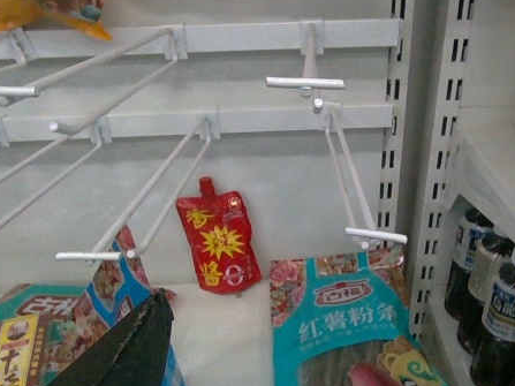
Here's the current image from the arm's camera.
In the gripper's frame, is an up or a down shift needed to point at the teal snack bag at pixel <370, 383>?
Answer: Down
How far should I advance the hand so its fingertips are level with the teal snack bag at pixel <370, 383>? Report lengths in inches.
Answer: 9.6in
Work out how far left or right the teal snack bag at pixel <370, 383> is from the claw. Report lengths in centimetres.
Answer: Right by 4.9cm
